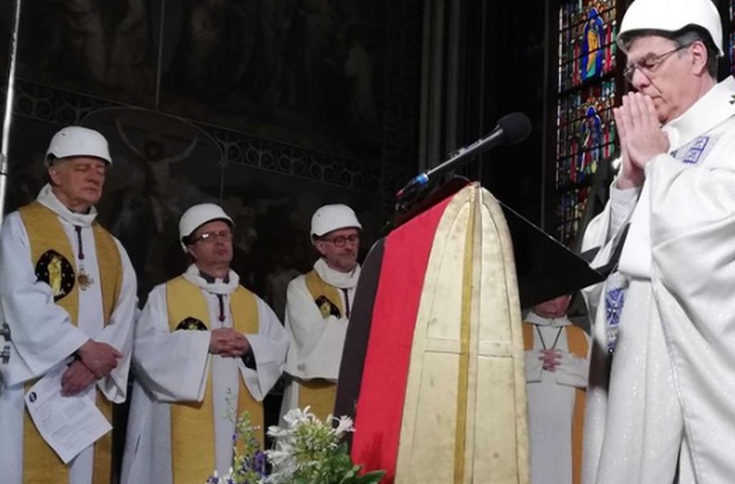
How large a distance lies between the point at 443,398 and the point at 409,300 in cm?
27

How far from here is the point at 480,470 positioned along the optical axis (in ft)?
7.23

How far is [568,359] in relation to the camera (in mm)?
7577

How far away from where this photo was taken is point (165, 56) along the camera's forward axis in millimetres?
9823

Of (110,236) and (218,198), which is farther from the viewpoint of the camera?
(218,198)

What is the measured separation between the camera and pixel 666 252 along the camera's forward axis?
2306 mm

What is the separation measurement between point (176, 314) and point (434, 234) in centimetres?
438

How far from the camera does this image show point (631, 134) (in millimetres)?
2509

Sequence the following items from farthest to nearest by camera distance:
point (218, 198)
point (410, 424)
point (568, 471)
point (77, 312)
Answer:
point (218, 198)
point (568, 471)
point (77, 312)
point (410, 424)

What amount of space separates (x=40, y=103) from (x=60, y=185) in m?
3.18

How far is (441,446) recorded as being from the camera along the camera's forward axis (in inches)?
87.3

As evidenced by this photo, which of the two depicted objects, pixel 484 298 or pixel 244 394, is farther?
pixel 244 394

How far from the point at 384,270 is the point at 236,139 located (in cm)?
756

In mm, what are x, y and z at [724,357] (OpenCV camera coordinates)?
(706, 227, 2249)

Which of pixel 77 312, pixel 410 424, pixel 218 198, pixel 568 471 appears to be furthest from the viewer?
pixel 218 198

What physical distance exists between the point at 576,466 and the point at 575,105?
14.2ft

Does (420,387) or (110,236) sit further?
(110,236)

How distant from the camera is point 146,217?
9.31 meters

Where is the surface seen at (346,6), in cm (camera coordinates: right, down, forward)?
(-19, -223, 1117)

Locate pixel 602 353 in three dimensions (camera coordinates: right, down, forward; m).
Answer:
(0.52, 0.25, 2.54)

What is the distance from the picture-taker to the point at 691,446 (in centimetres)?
224

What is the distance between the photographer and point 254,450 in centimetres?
241

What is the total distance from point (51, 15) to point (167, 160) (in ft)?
4.62
